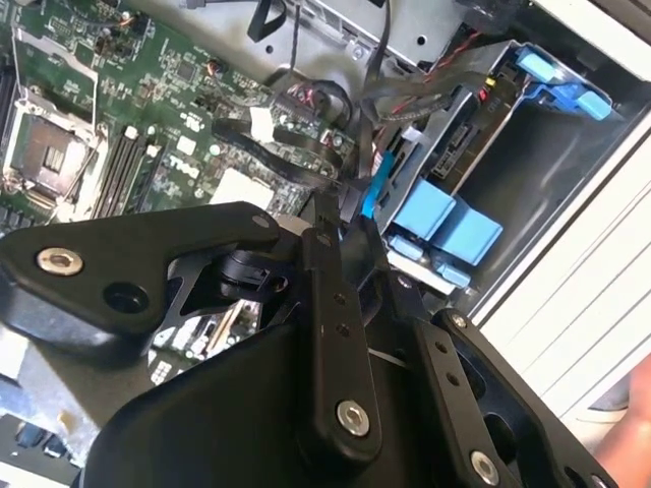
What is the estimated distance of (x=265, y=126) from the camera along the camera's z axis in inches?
8.80

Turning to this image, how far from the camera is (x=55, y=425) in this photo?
0.212 ft

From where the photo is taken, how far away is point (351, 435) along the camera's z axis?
61 millimetres

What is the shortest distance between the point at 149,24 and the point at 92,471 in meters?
0.333

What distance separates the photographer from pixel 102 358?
0.215 ft

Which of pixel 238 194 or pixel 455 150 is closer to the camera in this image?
pixel 455 150

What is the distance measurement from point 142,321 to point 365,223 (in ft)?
0.317

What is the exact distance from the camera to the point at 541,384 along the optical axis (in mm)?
441

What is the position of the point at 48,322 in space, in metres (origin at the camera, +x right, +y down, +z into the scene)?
(-0.043, 0.013, 0.063)

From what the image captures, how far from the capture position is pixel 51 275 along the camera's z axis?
0.210 feet

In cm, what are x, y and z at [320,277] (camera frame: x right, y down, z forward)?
(-0.1, 0.8, 9.8)

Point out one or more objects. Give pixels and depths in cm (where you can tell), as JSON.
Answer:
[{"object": "grey cage", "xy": [493, 121], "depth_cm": 19.4}, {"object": "flat black wire", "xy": [270, 159]}]

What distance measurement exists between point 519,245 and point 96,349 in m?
0.208

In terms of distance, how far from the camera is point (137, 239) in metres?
0.081

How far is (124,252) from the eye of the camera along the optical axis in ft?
0.250

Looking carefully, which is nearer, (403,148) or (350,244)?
(350,244)

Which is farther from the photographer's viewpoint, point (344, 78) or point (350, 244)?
point (344, 78)

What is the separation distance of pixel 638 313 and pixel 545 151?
10.97 inches
